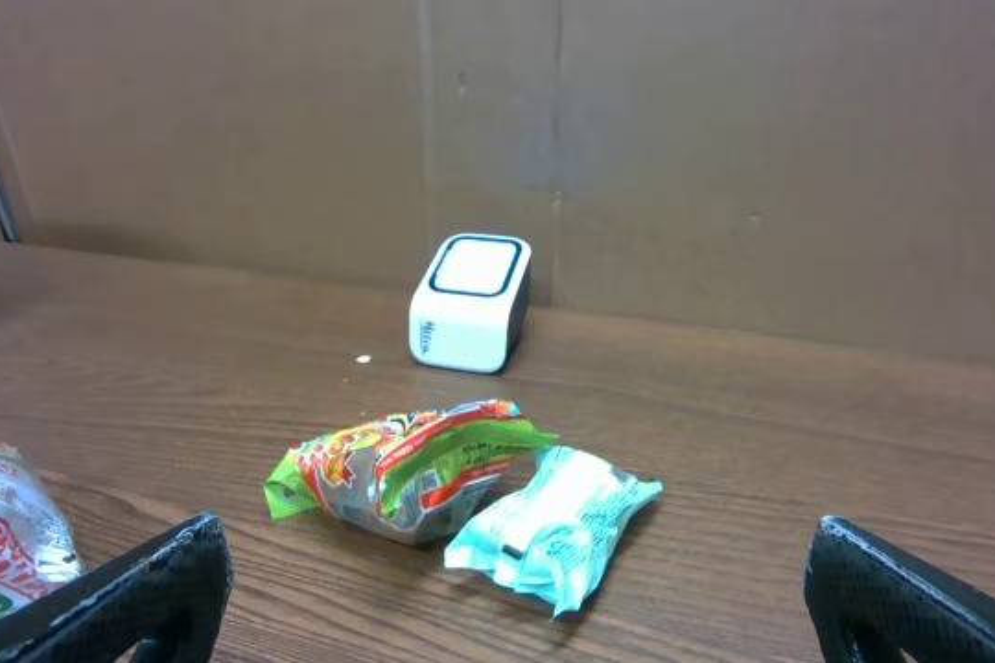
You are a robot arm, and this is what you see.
Camera-frame coordinates of the white barcode scanner (x right, y down, z forward), in millimeters?
(-38, -19, 507)
